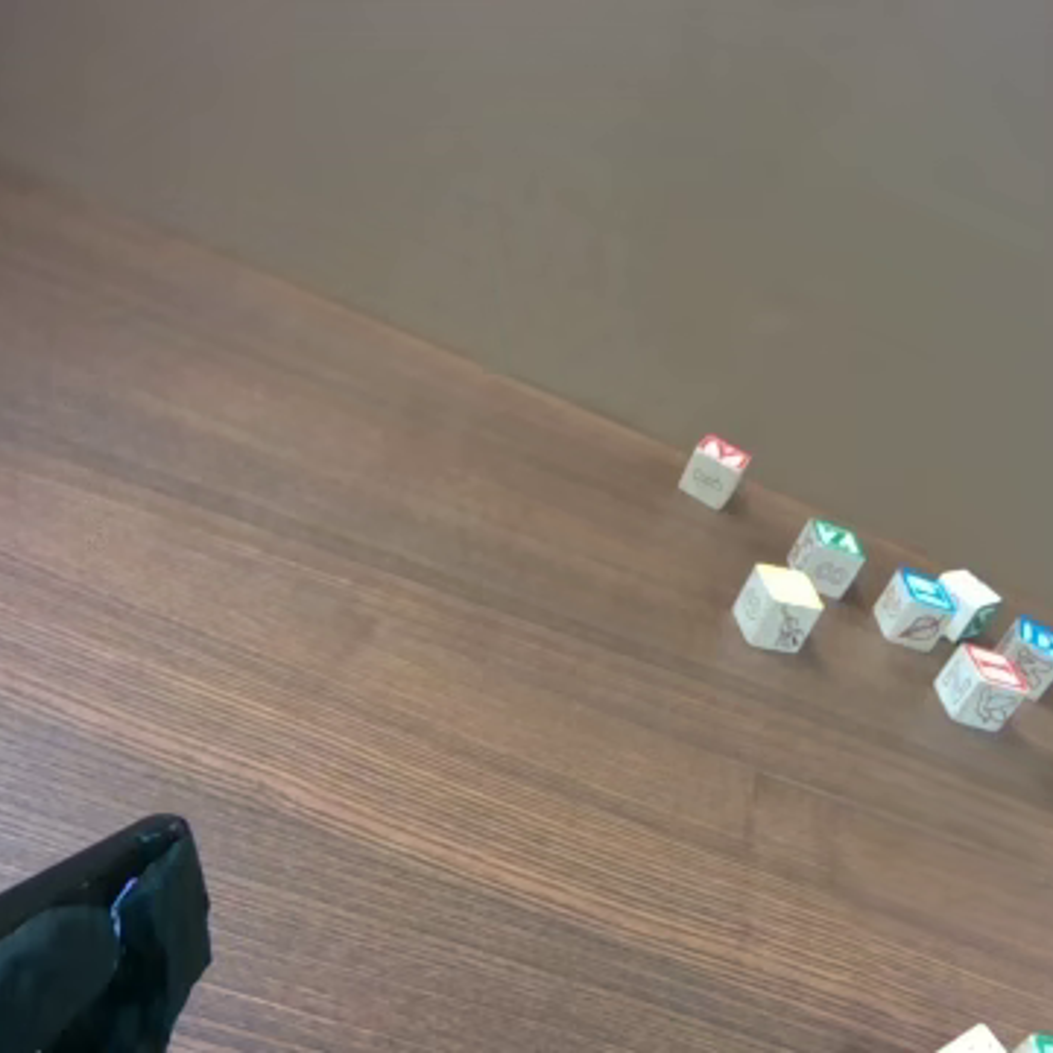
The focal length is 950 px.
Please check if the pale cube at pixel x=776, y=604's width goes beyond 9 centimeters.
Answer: no
